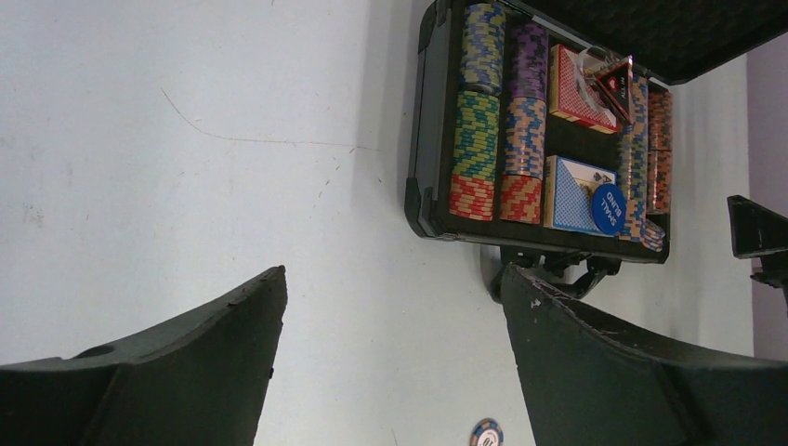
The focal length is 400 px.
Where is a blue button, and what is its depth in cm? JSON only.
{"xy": [609, 203], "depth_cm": 37.8}
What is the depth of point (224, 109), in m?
0.282
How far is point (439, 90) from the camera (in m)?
0.318
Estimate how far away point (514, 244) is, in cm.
34.1
